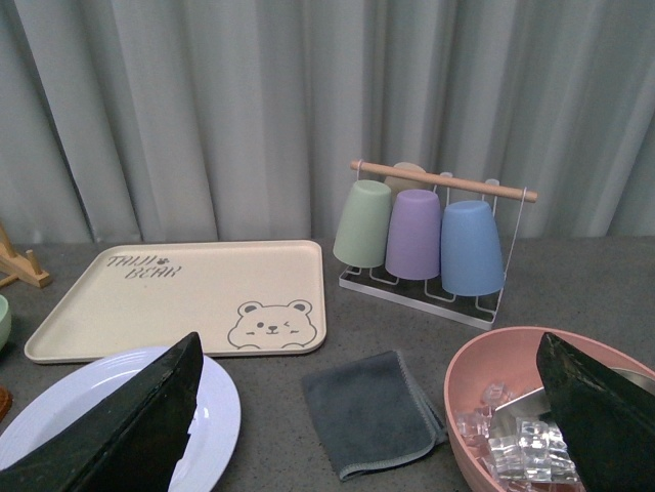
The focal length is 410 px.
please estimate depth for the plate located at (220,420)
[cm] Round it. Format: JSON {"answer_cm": 39}
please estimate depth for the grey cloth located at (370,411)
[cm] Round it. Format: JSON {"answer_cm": 42}
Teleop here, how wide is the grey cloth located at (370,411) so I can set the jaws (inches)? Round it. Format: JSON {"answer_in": 5}
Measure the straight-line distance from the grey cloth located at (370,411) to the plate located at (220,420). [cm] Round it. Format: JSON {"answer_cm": 15}
